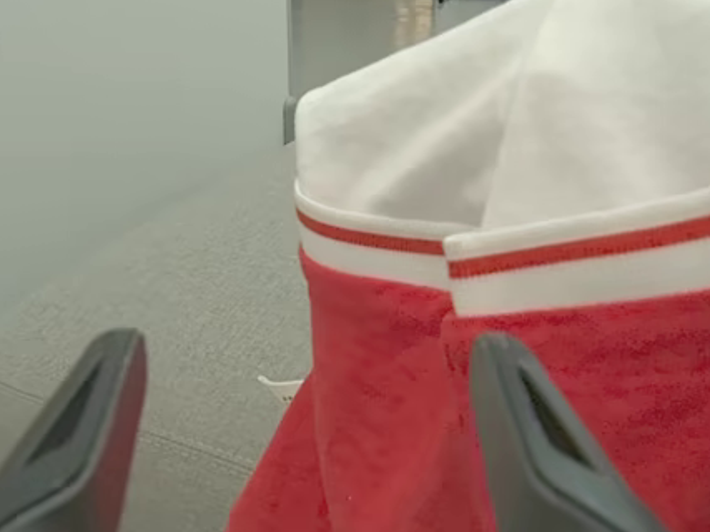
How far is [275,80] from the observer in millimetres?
1410

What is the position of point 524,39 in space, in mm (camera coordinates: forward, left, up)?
(169, -33, 45)

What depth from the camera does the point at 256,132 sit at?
138.9 centimetres

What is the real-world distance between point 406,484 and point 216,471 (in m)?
0.26

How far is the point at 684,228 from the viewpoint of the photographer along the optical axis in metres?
0.13

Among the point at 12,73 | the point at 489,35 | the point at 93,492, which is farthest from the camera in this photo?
the point at 12,73

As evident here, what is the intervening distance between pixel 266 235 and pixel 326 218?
418 mm

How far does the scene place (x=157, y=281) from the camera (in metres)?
0.55

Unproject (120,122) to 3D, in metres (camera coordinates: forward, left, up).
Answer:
(1.051, 0.304, 0.187)

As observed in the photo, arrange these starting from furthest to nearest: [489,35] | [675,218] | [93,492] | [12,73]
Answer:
[12,73] → [489,35] → [675,218] → [93,492]

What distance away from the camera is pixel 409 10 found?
3639 millimetres

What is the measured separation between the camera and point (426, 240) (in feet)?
0.58

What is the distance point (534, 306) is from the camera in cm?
14.5

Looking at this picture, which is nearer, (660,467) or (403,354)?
(660,467)

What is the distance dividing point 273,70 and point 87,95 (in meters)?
0.48

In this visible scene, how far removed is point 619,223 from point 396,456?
0.08 m

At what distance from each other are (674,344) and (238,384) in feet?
1.13

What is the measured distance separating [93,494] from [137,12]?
106.0 centimetres

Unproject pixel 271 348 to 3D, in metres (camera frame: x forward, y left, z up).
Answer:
(0.481, 0.049, -0.049)

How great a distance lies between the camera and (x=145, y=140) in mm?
1105

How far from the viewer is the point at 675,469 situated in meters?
0.15

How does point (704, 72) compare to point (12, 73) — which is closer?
point (704, 72)

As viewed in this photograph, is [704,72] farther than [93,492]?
Yes
